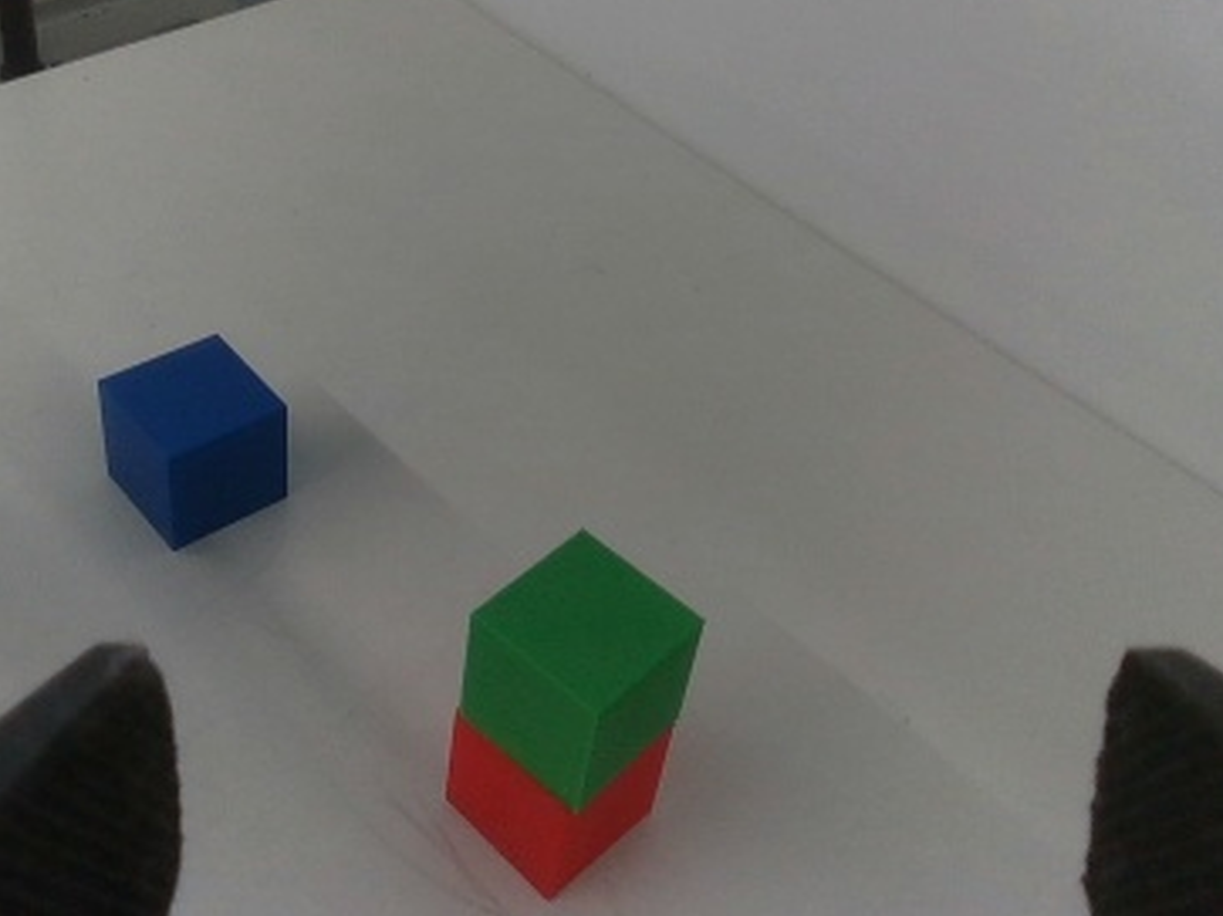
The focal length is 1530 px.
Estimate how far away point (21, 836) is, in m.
0.088
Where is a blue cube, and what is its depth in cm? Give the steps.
Location: (194, 414)
Opposite edges: (112, 477), (280, 397)
Apparent size = √((280 - 112)² + (477 - 397)²) = 186 px
True size ≈ 7.5 cm
Depth = focal length · true size / apparent size = 1530 · 7.5 / 186 = 61.7 cm
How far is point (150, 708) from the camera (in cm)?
10.8
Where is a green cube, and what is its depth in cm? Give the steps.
Location: (582, 640)
Opposite edges: (502, 749), (651, 578)
Apparent size = √((651 - 502)² + (749 - 578)²) = 227 px
True size ≈ 7.0 cm
Depth = focal length · true size / apparent size = 1530 · 7.0 / 227 = 47.2 cm
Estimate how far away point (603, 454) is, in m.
0.650
